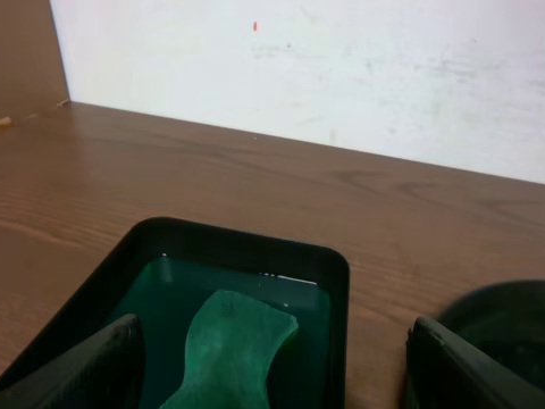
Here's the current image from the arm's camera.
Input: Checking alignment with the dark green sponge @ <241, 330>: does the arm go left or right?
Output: I'm going with left.
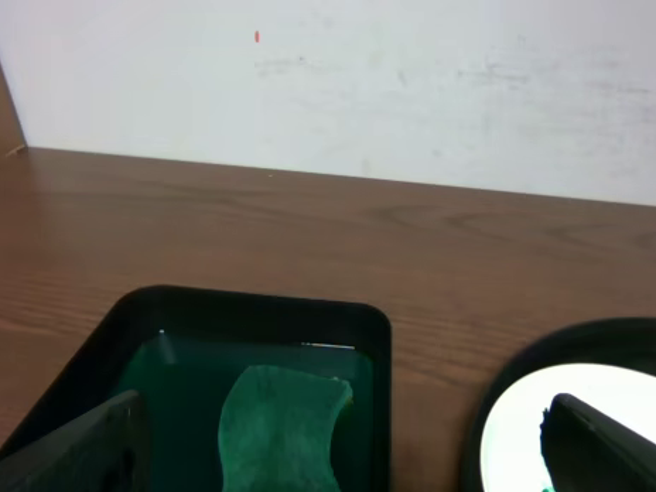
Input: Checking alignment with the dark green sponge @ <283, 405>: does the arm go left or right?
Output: I'm going with left.
